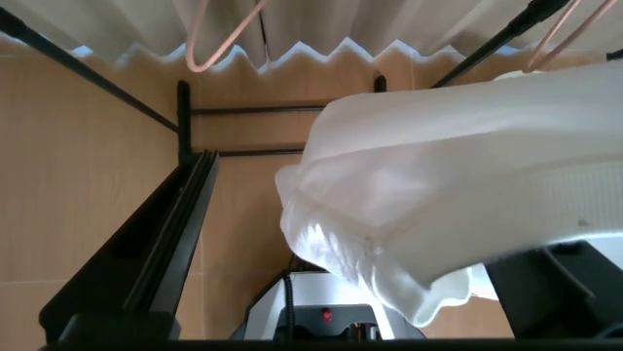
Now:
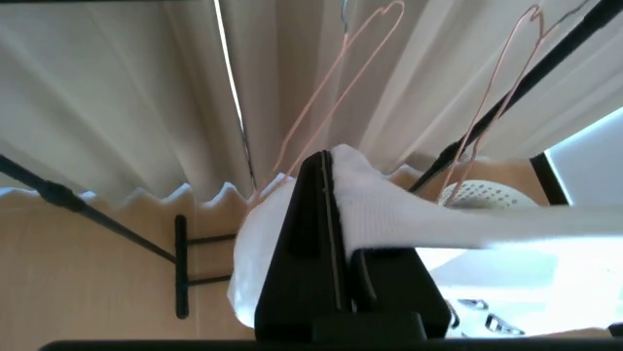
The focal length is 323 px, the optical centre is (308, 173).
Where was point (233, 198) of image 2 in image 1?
[243, 66]
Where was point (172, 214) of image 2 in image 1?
[174, 78]
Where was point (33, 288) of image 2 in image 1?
[34, 142]
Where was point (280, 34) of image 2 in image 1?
out of view
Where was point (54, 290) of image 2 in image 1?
[56, 146]
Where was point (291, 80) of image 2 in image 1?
out of view
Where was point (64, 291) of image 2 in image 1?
[66, 148]
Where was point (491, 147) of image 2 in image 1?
[563, 33]
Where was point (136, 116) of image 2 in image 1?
out of view
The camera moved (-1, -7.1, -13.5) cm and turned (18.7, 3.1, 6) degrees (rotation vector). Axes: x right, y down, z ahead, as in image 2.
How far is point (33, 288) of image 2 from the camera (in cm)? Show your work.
In image 1: (34, 142)
Lens distortion: small
Without the rotation = (34, 142) rotated by (-18.7, -3.1, -6) degrees = (-5, 283)
Disparity in x = -5 - 33 = -38 px
Pixels from centre = -5 - 308 = -313 px
Depth = (focal length · move right - pixels from centre · move ahead) / disparity = (323 · (-1) - (-313) · (-13.5)) / (-38) = (-323 - 4225.5) / (-38) = -4548.5 / (-38) = 119.7 cm
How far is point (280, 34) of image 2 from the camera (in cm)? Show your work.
In image 1: out of view, so can't triangulate
Depth ≈ 70.3 cm
